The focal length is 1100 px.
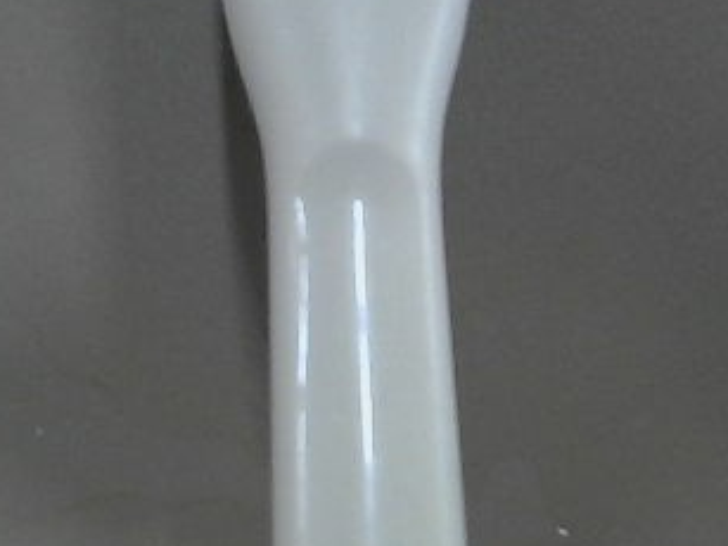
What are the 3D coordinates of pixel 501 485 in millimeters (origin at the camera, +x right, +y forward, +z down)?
(27, 217, 42)

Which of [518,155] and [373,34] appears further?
[518,155]

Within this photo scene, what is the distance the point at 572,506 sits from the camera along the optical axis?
21.8 centimetres

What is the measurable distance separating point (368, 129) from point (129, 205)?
0.082 m

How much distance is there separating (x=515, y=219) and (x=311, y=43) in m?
0.080

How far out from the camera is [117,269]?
0.693 ft

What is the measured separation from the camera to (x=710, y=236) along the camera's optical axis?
0.217 metres

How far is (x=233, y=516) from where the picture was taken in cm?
21.4

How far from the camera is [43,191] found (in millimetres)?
210

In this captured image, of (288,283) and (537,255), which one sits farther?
(537,255)

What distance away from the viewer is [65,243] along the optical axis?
21.0 centimetres

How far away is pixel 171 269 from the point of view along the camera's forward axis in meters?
0.212

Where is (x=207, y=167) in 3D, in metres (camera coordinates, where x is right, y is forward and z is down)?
(-0.030, 0.211, -0.020)

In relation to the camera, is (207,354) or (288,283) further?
(207,354)

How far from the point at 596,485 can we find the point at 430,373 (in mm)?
92

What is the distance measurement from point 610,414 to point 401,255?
0.093 m

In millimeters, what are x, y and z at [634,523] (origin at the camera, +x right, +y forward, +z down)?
(53, 218, 49)

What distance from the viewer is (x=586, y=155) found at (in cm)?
21.5

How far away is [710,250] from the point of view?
0.217 m

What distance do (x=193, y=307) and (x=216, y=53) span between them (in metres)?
0.049

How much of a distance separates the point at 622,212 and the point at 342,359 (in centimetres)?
9.7
